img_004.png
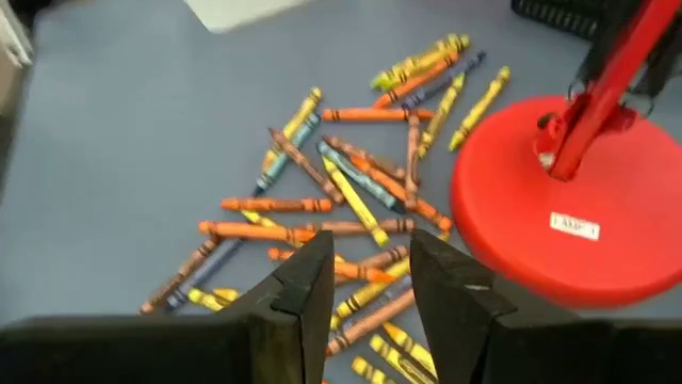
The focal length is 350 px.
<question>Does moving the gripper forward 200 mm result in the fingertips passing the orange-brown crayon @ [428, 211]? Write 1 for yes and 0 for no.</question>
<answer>1</answer>
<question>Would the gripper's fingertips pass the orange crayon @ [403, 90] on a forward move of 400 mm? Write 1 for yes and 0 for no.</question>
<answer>1</answer>
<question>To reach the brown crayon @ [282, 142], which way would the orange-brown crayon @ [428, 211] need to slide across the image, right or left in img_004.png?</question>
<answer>left</answer>
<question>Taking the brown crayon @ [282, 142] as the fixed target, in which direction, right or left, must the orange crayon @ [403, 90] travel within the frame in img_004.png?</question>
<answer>left</answer>
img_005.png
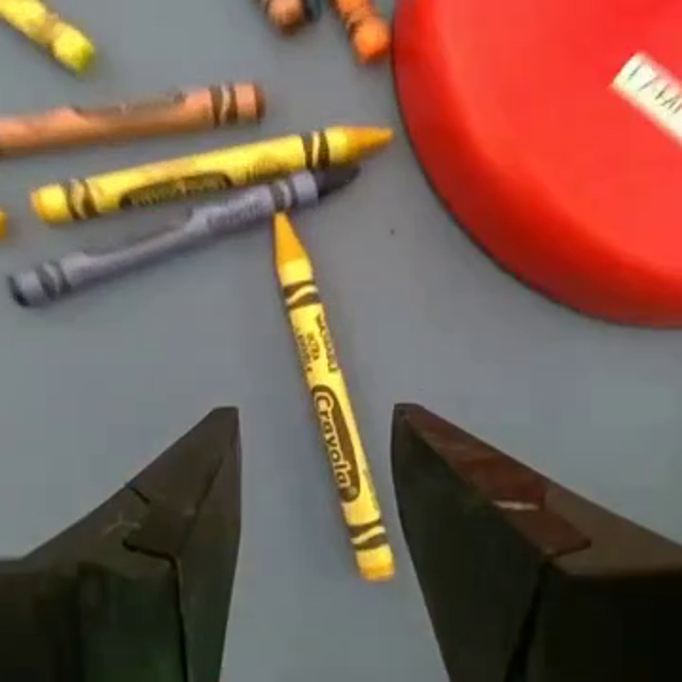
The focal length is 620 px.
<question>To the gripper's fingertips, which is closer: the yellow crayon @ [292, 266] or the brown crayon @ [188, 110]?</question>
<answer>yellow crayon</answer>
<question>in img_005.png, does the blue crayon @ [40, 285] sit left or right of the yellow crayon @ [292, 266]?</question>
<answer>left</answer>
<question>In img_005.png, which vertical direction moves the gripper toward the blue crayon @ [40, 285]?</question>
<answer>up</answer>
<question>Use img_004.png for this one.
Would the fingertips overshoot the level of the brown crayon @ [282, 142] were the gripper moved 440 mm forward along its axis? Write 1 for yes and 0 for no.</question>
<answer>1</answer>
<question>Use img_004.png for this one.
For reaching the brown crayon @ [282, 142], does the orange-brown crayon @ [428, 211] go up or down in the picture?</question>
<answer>up</answer>
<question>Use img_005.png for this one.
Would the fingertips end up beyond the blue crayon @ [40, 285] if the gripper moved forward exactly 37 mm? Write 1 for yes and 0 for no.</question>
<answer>0</answer>
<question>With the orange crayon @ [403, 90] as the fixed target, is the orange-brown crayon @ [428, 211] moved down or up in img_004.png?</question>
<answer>up</answer>
